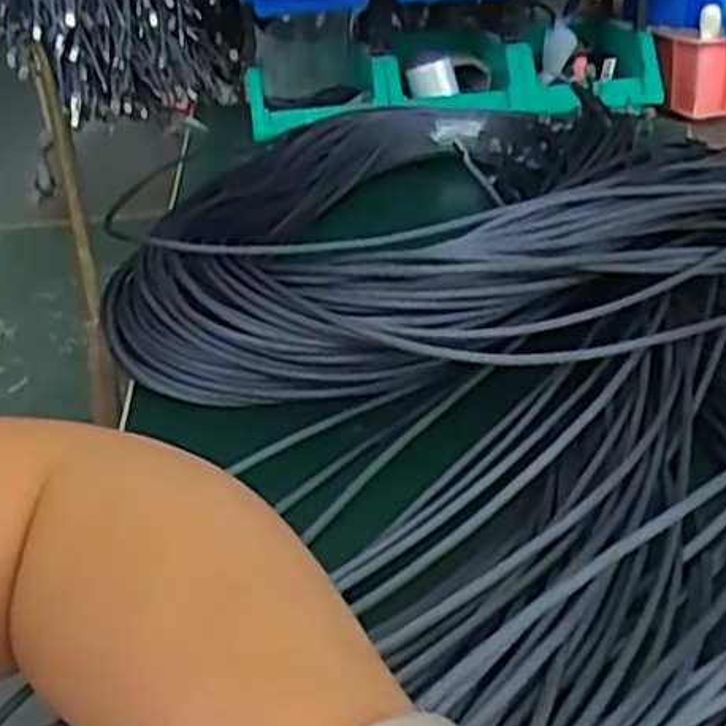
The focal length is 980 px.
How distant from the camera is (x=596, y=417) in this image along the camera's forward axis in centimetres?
40.6

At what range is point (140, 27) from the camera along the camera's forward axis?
1201 mm

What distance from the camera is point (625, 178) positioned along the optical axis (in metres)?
0.54

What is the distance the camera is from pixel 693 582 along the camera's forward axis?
35.0 cm

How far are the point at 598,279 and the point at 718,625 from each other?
0.575 ft

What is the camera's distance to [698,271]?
0.46 meters

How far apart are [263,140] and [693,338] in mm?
559

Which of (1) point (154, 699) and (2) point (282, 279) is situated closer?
(1) point (154, 699)

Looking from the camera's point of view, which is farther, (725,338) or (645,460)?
(725,338)

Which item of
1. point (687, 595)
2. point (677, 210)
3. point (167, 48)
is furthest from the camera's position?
point (167, 48)

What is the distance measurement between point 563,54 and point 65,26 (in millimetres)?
640

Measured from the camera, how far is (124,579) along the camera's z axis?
25.8 centimetres

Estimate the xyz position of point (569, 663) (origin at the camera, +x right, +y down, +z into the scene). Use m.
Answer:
(0.062, 0.090, 0.299)

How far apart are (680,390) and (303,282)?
6.66 inches

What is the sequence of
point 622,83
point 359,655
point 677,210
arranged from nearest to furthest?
1. point 359,655
2. point 677,210
3. point 622,83

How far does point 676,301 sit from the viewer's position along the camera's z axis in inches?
17.76

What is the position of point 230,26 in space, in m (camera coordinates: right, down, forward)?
(-0.182, -0.464, 1.320)

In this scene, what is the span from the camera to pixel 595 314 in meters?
0.42

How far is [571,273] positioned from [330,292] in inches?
4.23

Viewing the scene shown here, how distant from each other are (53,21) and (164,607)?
1.12m

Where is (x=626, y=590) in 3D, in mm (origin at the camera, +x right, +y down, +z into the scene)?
(86, 74, 327)

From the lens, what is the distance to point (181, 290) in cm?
47.6

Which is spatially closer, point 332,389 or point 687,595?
point 687,595
